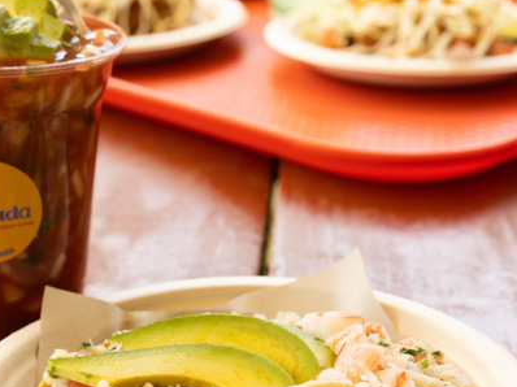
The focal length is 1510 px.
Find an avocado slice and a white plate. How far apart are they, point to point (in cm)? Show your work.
Avocado slice: at (181, 369), depth ≈ 50.9 cm
White plate: at (191, 37), depth ≈ 92.4 cm
Gap across the image ≈ 17.1 cm
Depth gap = 92.4 − 50.9 = 41.5 cm
Straight-line distance = √(gap across the image² + depth gap²) = √(17.1² + 41.5²) = 44.9 cm
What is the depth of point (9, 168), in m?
0.577
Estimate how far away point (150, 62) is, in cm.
93.6
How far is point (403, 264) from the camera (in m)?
0.675
